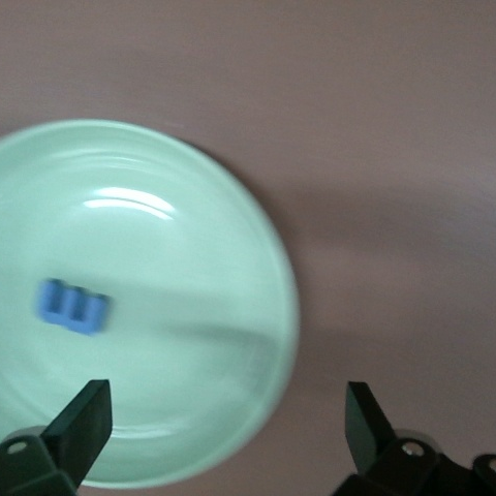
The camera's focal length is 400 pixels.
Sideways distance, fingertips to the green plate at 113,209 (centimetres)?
Close to 6.6 cm to the left.
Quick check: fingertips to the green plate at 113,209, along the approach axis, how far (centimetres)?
6.0 cm more.
